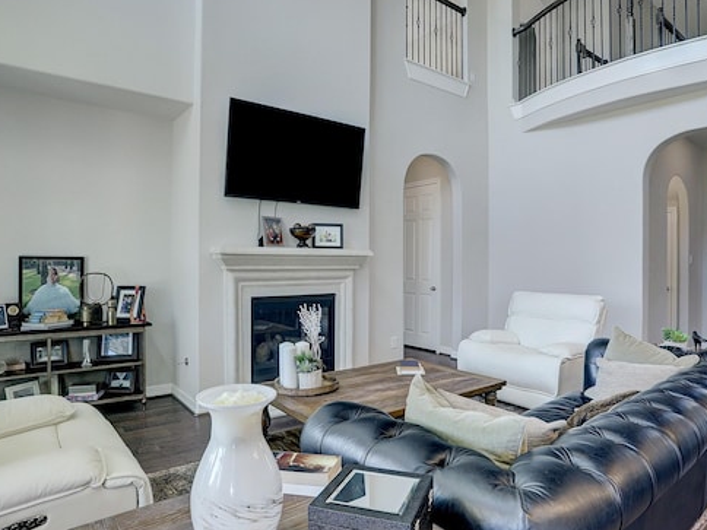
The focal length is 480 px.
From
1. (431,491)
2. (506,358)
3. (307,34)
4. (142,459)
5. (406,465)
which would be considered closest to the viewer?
(431,491)

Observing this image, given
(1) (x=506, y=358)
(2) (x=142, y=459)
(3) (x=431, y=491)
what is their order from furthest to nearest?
(1) (x=506, y=358) > (2) (x=142, y=459) > (3) (x=431, y=491)

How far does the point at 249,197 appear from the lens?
4026 millimetres

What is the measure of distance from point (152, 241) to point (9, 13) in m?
1.89

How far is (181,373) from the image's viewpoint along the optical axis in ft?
13.8

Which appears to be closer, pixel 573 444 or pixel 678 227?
pixel 573 444

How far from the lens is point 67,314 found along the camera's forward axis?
3907 millimetres

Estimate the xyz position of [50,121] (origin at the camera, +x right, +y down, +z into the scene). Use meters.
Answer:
(-2.43, -1.15, 3.98)

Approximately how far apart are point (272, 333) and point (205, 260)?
0.87 meters

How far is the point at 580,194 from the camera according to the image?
204 inches

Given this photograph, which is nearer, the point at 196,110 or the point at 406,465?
the point at 406,465

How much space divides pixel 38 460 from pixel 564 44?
21.7 feet

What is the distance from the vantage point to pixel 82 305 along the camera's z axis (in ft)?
12.9

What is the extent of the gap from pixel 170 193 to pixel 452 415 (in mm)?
3837

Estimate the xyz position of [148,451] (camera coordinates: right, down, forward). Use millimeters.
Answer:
(-1317, 1207, 3140)

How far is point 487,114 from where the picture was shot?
6055mm

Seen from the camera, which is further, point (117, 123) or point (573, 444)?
point (117, 123)

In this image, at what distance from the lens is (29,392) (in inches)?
145

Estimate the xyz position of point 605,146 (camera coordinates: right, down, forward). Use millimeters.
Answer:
(2702, -1266, 4975)

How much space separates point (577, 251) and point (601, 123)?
55.2 inches

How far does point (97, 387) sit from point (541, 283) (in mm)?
4649

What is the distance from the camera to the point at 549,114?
17.0 feet

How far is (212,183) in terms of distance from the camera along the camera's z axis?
3.88m
